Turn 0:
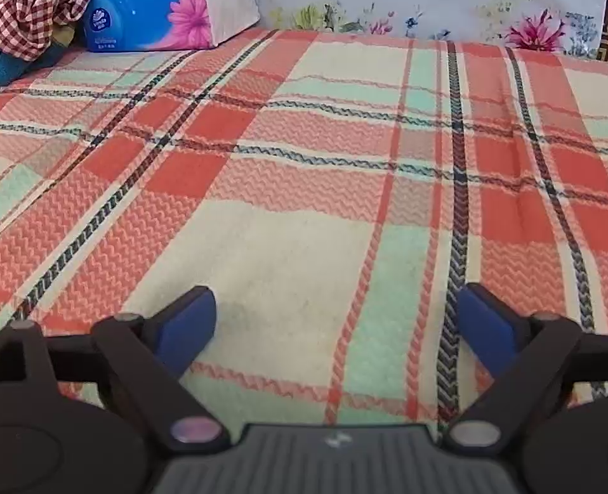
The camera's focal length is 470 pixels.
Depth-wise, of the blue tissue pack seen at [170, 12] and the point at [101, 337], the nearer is the point at [101, 337].
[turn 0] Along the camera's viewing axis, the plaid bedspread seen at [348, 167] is 21.7cm out.
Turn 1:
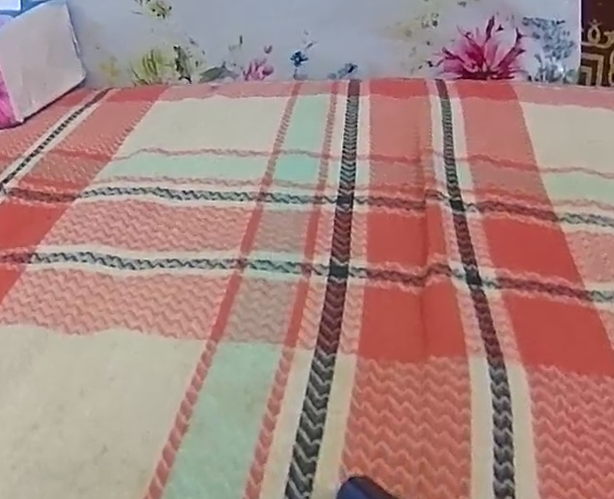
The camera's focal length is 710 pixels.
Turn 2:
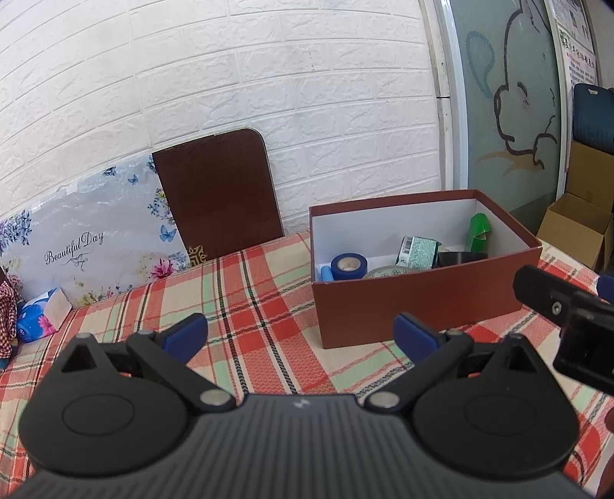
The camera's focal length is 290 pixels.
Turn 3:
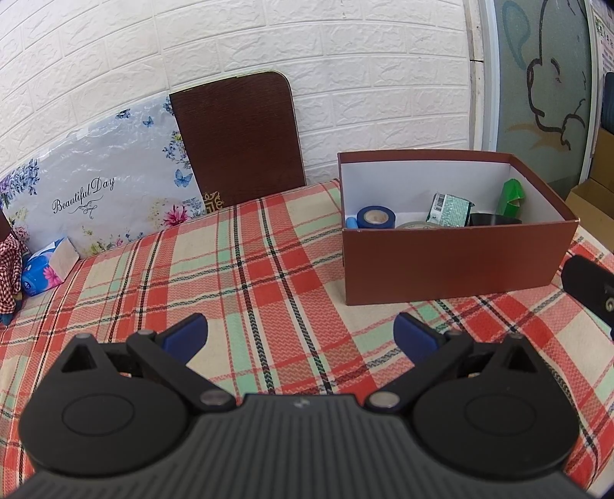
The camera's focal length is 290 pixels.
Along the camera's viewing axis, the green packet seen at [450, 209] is 34.1cm out.
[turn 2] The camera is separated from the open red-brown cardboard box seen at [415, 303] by 28.4cm.
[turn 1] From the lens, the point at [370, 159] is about 30.7cm away.
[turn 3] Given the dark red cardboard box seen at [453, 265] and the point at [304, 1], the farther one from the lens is the point at [304, 1].
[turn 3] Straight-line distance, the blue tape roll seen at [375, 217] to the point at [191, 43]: 43.5cm.
